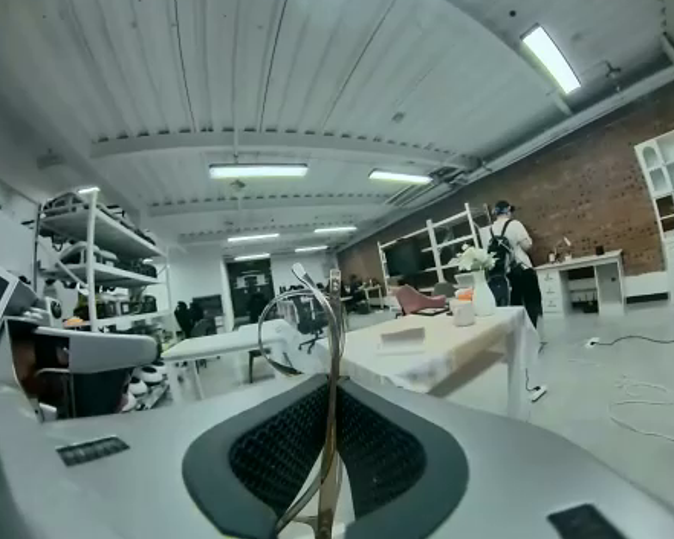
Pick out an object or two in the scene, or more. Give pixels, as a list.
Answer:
- glasses [333, 370]

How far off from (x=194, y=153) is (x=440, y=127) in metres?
3.242

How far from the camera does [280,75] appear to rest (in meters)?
1.595

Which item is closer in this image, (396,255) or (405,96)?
(405,96)

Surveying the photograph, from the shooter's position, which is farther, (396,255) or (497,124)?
(396,255)

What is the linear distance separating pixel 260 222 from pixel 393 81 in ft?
12.979

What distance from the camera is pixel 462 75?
1.730 metres

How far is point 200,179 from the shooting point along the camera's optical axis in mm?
2988

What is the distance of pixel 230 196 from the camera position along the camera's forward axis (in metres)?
3.778

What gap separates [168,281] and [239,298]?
7.472 ft

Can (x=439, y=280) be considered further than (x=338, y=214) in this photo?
No

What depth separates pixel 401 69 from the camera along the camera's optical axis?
5.497 ft

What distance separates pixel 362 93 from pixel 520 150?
8.784 feet

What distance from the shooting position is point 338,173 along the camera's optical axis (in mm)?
3669

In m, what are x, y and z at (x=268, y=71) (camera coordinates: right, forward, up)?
(-0.585, 1.515, 1.673)

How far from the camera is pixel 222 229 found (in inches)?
194.77

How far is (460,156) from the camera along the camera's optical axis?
11.549ft

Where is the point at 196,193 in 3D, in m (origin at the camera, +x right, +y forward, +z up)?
(-2.338, 3.349, 1.249)
